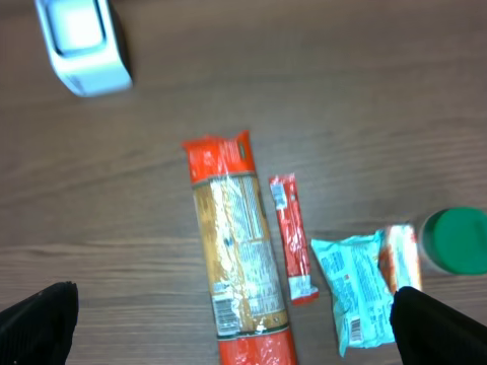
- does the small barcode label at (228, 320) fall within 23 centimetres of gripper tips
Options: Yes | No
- No
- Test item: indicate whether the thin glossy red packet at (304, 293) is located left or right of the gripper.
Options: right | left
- right
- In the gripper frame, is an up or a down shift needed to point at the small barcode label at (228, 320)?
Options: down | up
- down
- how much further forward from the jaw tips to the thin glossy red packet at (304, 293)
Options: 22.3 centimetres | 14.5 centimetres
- 22.3 centimetres
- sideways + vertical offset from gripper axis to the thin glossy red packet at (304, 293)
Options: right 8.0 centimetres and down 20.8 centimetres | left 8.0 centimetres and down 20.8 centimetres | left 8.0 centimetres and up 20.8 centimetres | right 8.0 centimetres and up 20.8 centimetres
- right 8.0 centimetres and down 20.8 centimetres
